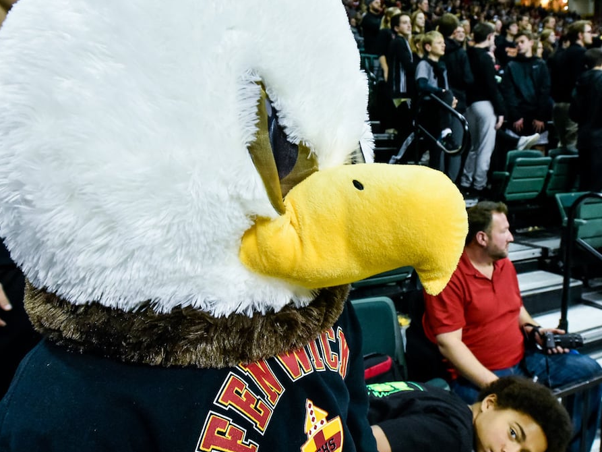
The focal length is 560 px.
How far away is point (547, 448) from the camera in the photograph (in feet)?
5.83

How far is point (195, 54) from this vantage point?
0.47m

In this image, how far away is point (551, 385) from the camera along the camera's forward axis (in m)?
2.68

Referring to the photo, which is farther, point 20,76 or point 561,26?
point 561,26

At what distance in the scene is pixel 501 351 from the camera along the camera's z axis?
2.66 metres

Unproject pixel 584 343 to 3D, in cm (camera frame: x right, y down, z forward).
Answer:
(176, 73, 341)

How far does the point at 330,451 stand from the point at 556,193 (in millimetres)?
4457

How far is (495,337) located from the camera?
2636 mm

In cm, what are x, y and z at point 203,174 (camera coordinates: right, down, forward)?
(-8, -4, 48)

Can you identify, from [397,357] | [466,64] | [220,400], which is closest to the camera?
[220,400]

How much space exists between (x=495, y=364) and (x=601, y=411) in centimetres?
48

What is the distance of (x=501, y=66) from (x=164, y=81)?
24.6 ft

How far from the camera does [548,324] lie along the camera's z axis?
12.2 feet

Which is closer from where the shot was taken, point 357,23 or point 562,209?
point 562,209

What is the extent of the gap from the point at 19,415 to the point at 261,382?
0.73 feet

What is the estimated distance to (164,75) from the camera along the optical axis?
0.47m

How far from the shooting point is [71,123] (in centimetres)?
46

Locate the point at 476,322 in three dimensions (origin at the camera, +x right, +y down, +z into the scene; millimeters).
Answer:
(824, 450, 2595)

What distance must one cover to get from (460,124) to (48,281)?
14.9 ft

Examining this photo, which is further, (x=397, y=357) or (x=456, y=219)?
(x=397, y=357)

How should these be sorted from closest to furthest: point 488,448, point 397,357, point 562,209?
point 488,448
point 397,357
point 562,209

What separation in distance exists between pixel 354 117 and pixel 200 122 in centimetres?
18

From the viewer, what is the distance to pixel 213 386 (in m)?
0.57
